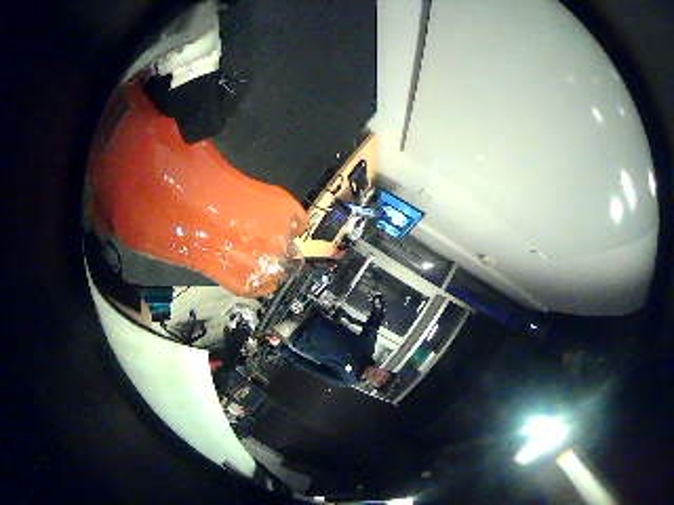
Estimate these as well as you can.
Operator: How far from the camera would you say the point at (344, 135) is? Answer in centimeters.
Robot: About 58 cm
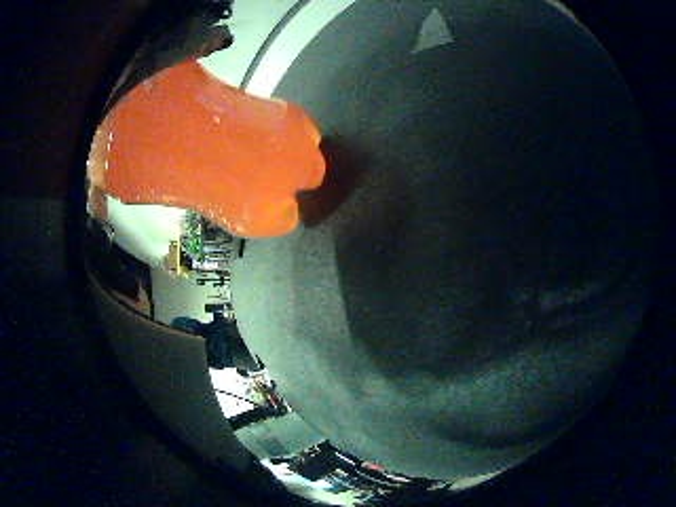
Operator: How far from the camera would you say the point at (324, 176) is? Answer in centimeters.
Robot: About 10 cm
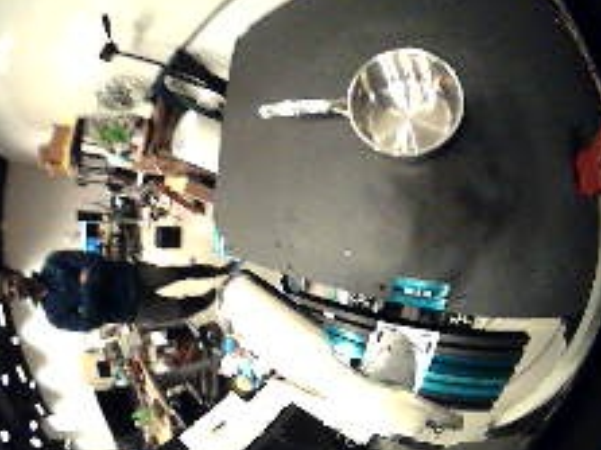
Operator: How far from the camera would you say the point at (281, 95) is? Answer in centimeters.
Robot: About 51 cm
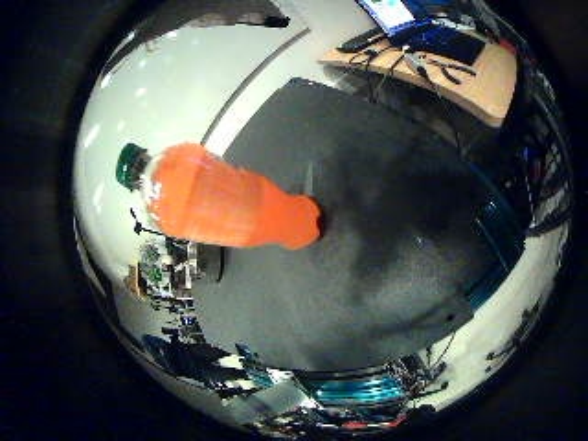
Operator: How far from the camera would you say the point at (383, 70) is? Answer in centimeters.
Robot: About 27 cm
